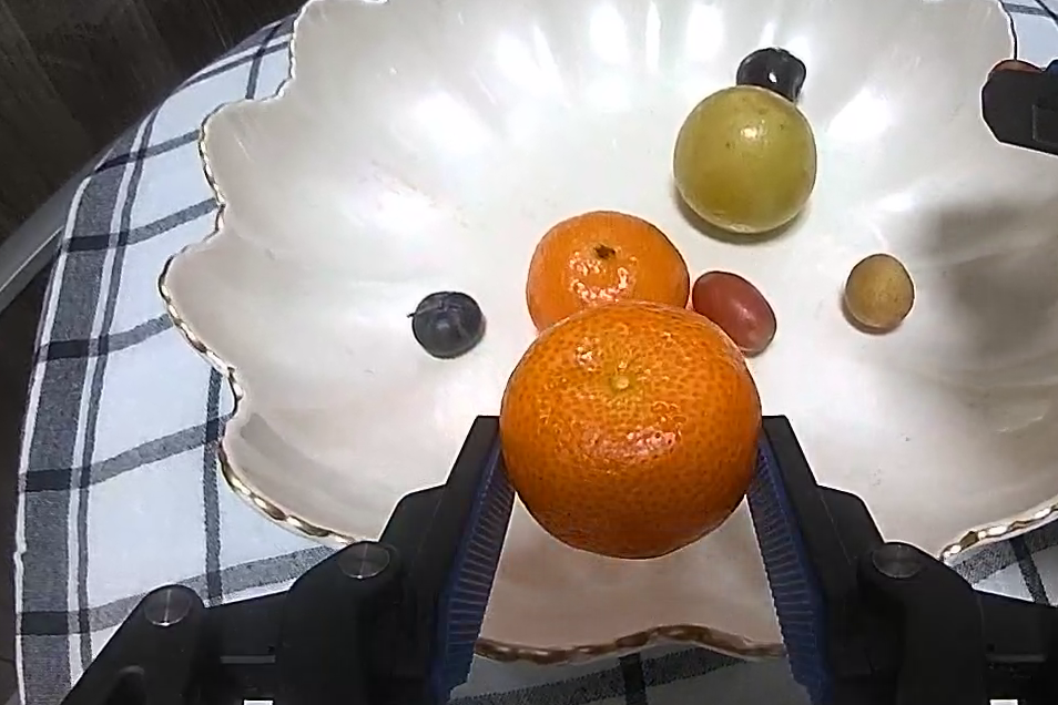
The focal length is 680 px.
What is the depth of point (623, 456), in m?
0.097
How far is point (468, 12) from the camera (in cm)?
25.8
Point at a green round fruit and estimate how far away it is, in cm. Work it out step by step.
Location: (748, 160)
Edge pixels: (744, 85), (744, 233)
Size in the image = 233 − 85 = 148 px
Physical size ≈ 4.7 cm
Depth = focal length × physical size / size in the image = 680 × 4.7 / 148 = 21.6 cm
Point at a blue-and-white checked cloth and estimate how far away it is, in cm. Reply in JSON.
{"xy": [136, 449], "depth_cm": 18.7}
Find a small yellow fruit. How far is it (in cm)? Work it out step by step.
Location: (880, 292)
Edge pixels: (878, 254), (878, 334)
Size in the image = 334 − 254 = 80 px
Physical size ≈ 2.5 cm
Depth = focal length × physical size / size in the image = 680 × 2.5 / 80 = 21.2 cm
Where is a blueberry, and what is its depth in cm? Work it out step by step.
Location: (448, 323)
Edge pixels: (416, 340), (480, 308)
Size in the image = √((480 − 416)² + (340 − 308)²) = 72 px
Physical size ≈ 2.2 cm
Depth = focal length × physical size / size in the image = 680 × 2.2 / 72 = 20.8 cm
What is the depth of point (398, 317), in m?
0.212
